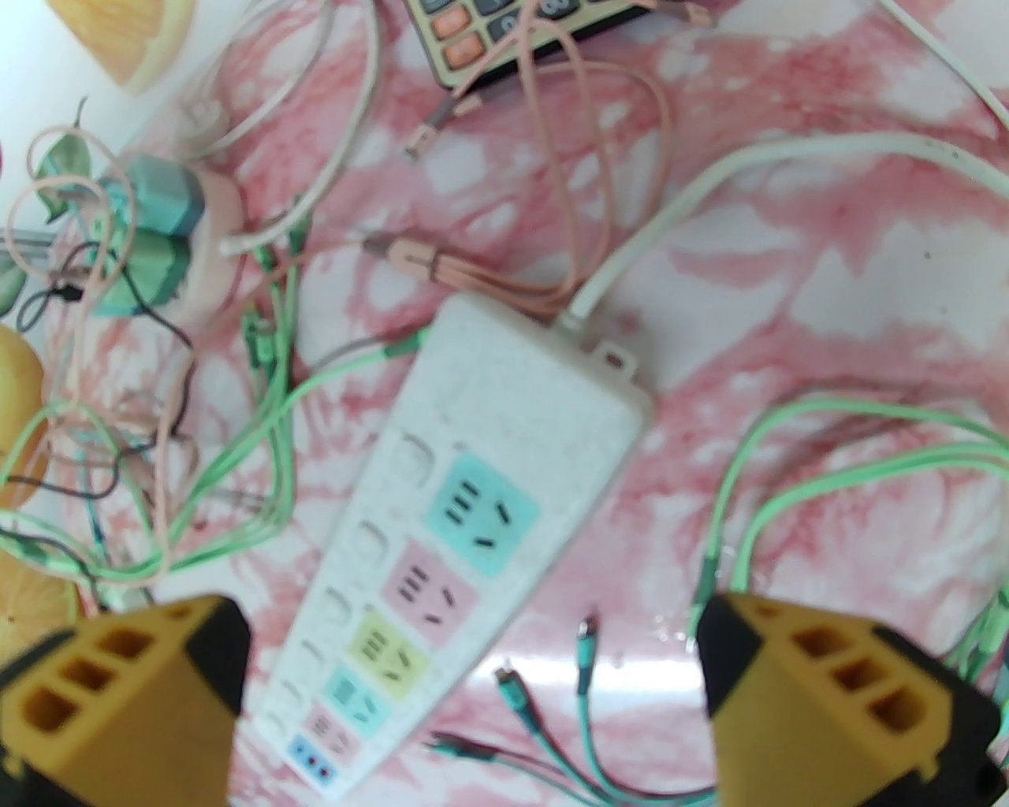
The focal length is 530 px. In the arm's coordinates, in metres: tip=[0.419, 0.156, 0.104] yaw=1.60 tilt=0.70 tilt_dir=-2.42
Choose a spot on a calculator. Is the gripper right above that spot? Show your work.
Calculator: pixel (457, 31)
Spot straight below the gripper: (617, 527)
Offset right in the picture ≈ -0.048 m
Offset up in the picture ≈ 0.202 m
Picture right, in the arm's axes = (cos(yaw), sin(yaw)) = (cos(1.60), sin(1.60)) = (-0.029, 1.000)
Picture up, in the arm's axes = (-sin(yaw), cos(yaw)) = (-1.000, -0.029)
Move = offset right × picture right + offset up × picture up = -0.048 × (-0.029, 1.000) + 0.202 × (-1.000, -0.029) = (-0.201, -0.054) m
Target = tip + move = (0.419, 0.156) + (-0.201, -0.054) = (0.218, 0.102) m
Length of the move = √((-0.201)² + (-0.054)²) = 0.208 m
Lined up (within 0.02 m)? 0.208 ≥ 0.02, so no
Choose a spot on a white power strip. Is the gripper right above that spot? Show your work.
White power strip: pixel (509, 429)
Spot straight below the gripper: (617, 527)
Offset right in the picture ≈ -0.028 m
Offset up in the picture ≈ 0.037 m
Picture right, in the arm's axes = (cos(yaw), sin(yaw)) = (cos(1.60), sin(1.60)) = (-0.029, 1.000)
Picture up, in the arm's axes = (-sin(yaw), cos(yaw)) = (-1.000, -0.029)
Move = offset right × picture right + offset up × picture up = -0.028 × (-0.029, 1.000) + 0.037 × (-1.000, -0.029) = (-0.036, -0.029) m
Target = tip + move = (0.419, 0.156) + (-0.036, -0.029) = (0.383, 0.127) m
Length of the move = √((-0.036)² + (-0.029)²) = 0.046 m
Lined up (within 0.02 m)? 0.046 ≥ 0.02, so no
